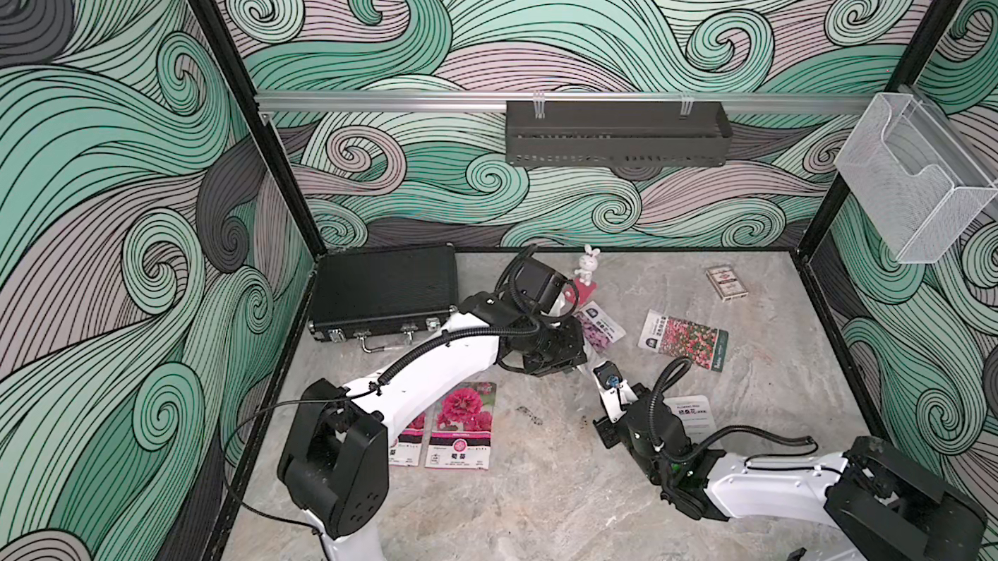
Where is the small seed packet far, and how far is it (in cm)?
(728, 285), 114.5 cm
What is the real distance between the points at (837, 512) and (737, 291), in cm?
73.4
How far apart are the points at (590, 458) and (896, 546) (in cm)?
52.5
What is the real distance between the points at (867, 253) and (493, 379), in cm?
81.0
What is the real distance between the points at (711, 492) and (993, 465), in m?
0.502
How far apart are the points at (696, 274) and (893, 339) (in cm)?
40.1
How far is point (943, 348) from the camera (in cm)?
86.9
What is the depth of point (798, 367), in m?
1.031
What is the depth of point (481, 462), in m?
0.896
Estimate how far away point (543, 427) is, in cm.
94.1
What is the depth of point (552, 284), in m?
0.693
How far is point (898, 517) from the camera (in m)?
0.448
